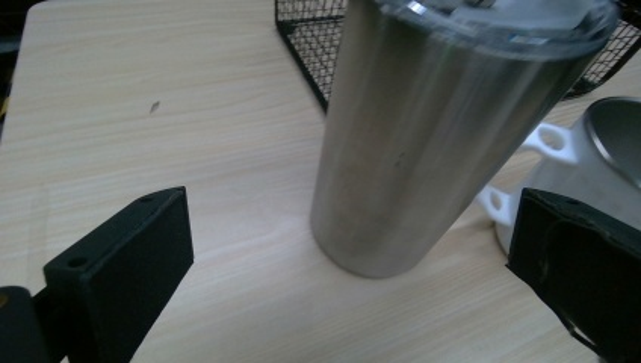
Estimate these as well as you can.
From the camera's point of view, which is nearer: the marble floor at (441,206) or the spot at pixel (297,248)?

Not in this picture

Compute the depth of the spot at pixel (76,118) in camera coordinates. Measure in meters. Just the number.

0.270

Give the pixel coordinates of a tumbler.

(408,142)

